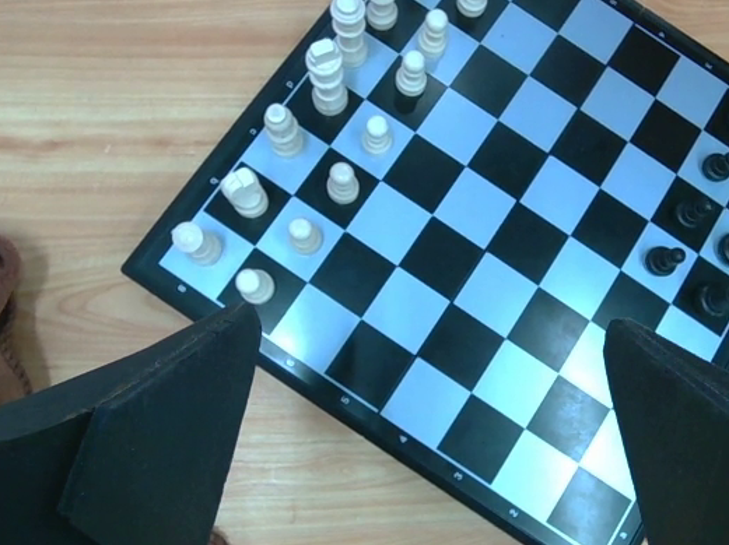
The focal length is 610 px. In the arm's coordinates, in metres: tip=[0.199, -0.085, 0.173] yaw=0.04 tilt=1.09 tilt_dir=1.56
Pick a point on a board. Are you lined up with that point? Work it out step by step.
Board: pixel (500, 210)
Where the gripper would land if it went straight down: (401, 354)
Gap right in the picture ≈ 0.048 m
Gap up in the picture ≈ 0.074 m
Picture right, in the arm's axes = (cos(yaw), sin(yaw)) = (cos(0.04), sin(0.04)) = (0.999, 0.040)
Picture up, in the arm's axes = (-sin(yaw), cos(yaw)) = (-0.040, 0.999)
Move = gap right · picture right + gap up · picture up = 0.048 · (0.999, 0.040) + 0.074 · (-0.040, 0.999) = (0.045, 0.076) m
New position = tip + move = (0.199, -0.085) + (0.045, 0.076) = (0.244, -0.009) m
Length of the move = √(0.045² + 0.076²) = 0.088 m
Lined up (within 0.02 m)? 0.088 ≥ 0.02, so no
